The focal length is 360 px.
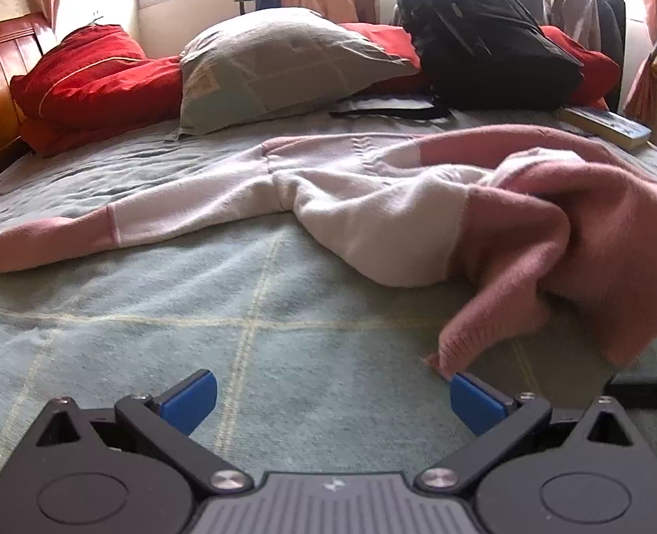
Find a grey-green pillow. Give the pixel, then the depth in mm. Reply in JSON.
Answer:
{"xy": [280, 65], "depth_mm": 579}

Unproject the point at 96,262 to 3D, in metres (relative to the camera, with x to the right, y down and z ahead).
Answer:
(-0.207, -0.007, 0.272)

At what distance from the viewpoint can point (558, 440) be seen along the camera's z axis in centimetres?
7.3

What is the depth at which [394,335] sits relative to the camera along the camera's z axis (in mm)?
198

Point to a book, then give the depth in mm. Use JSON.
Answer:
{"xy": [608, 125], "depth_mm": 554}

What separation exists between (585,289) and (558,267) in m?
0.02

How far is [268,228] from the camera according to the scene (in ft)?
0.97

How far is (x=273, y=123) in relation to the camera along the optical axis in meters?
0.58

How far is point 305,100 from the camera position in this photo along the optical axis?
59.3 cm

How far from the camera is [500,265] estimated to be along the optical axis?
0.19m

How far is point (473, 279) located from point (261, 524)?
8.16 inches

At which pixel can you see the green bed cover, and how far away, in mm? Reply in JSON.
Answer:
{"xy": [145, 330], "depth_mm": 207}

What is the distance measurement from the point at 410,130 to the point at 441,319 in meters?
0.38

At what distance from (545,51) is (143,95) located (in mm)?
836

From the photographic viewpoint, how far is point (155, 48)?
6.387ft

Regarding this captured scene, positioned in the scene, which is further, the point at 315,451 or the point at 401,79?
the point at 401,79

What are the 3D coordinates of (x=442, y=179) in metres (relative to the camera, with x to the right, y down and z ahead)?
(0.067, -0.052, 0.201)

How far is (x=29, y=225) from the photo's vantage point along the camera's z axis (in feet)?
0.88

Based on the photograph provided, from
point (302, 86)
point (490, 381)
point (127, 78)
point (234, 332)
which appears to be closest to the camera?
point (490, 381)

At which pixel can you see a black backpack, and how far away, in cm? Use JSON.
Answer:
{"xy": [488, 46], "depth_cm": 49.6}

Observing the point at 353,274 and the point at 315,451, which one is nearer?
the point at 315,451
